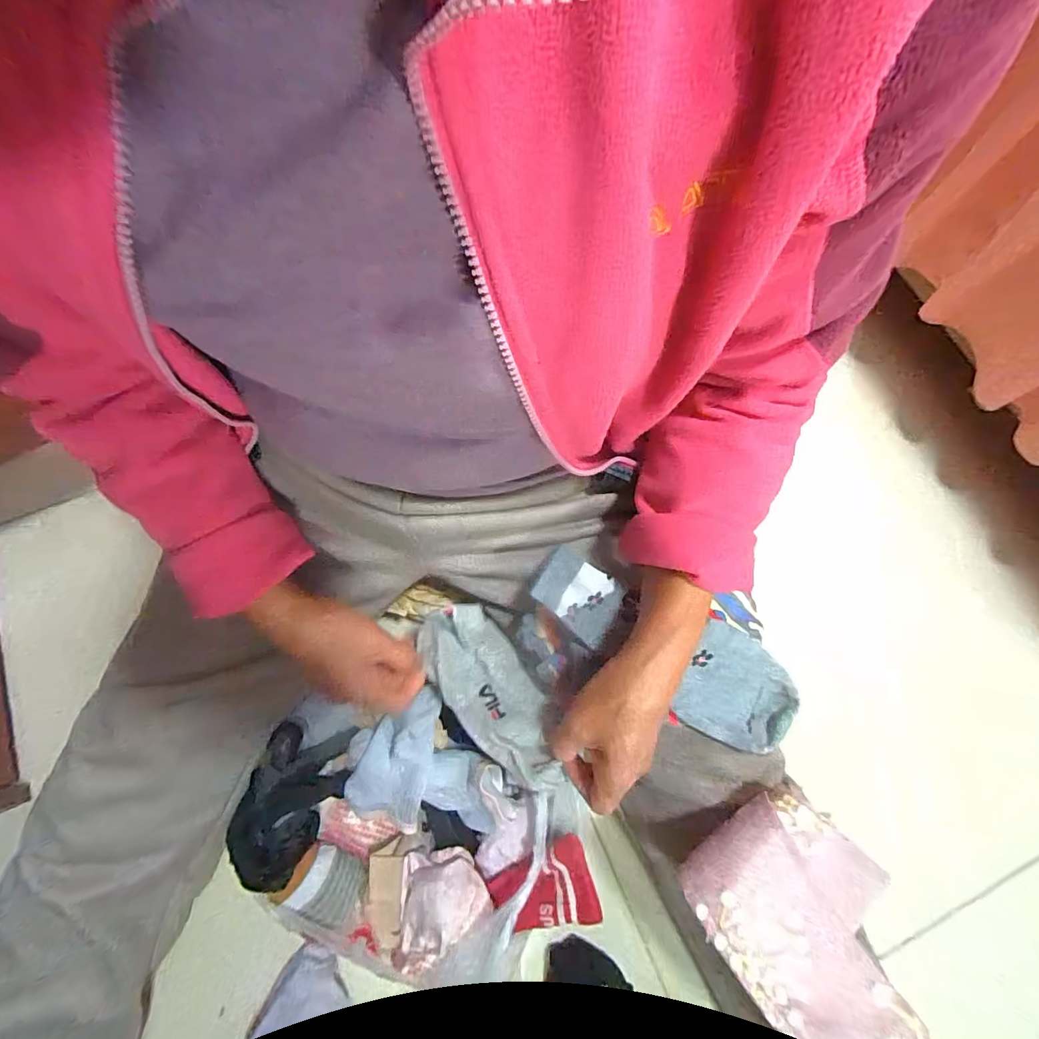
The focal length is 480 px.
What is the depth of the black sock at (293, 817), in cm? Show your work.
Edge pixels: (354, 726), (265, 894)
Real size ~ 17.7 cm
Size in the image = sqrt((354 - 265)**2 + (894 - 726)**2) = 190 px
Distance from the camera = focal length * real size / size in the image = 480 * 17.7 / 190 = 44.7 cm
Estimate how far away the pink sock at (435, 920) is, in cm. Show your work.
Edge pixels: (391, 961), (480, 876)
Real size ~ 10.7 cm
Size in the image = sqrt((480 - 391)**2 + (961 - 876)**2) = 123 px
Distance from the camera = focal length * real size / size in the image = 480 * 10.7 / 123 = 41.8 cm
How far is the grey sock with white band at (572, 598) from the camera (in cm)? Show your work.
Edge pixels: (540, 571), (616, 626)
Real size ~ 7.5 cm
Size in the image = sqrt((616 - 540)**2 + (626 - 571)**2) = 94 px
Distance from the camera = focal length * real size / size in the image = 480 * 7.5 / 94 = 38.3 cm
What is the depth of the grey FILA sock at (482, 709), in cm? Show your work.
Edge pixels: (437, 612), (552, 789)
Real size ~ 17.7 cm
Size in the image = sqrt((552 - 437)**2 + (789 - 612)**2) = 211 px
Distance from the camera = focal length * real size / size in the image = 480 * 17.7 / 211 = 40.3 cm
